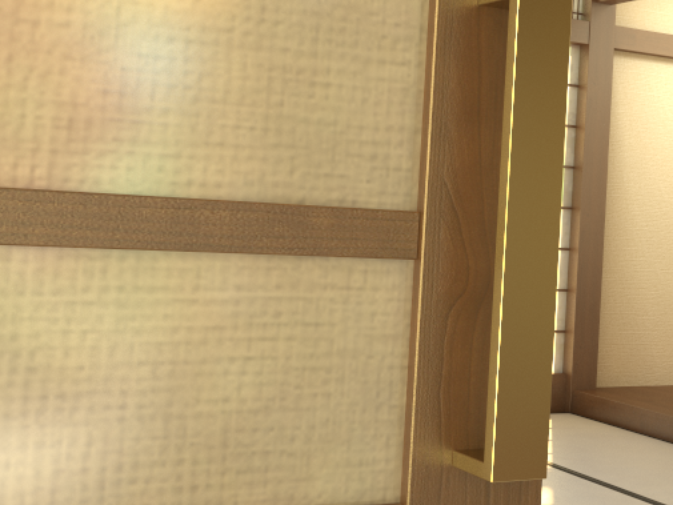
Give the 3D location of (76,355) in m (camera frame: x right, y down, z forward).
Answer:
(-0.14, 0.05, 0.65)

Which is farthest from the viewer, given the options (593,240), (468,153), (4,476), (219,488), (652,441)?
(593,240)

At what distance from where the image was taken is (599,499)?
491 centimetres

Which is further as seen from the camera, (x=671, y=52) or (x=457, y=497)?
(x=671, y=52)

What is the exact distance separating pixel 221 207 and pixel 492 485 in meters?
0.25

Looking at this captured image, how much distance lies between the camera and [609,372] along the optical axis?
287 inches

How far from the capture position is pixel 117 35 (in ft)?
2.14

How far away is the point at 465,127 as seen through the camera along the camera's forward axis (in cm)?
74

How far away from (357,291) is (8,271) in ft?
0.67

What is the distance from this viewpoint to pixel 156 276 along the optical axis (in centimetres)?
67

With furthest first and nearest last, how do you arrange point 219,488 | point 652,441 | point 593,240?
1. point 593,240
2. point 652,441
3. point 219,488

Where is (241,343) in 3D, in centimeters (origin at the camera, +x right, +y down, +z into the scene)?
(-5, 5, 69)

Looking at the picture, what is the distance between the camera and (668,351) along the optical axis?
748 cm

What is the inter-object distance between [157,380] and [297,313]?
9 cm

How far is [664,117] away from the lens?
24.2ft

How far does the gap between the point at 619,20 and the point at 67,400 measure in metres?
6.97

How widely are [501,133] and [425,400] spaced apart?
175 millimetres

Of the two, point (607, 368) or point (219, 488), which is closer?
point (219, 488)

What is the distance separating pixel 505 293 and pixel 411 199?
0.28ft

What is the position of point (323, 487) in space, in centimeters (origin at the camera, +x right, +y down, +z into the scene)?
(-1, 14, 72)

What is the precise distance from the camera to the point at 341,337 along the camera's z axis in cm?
72

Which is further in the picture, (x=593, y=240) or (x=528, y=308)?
(x=593, y=240)

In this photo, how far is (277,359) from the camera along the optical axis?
0.70 meters
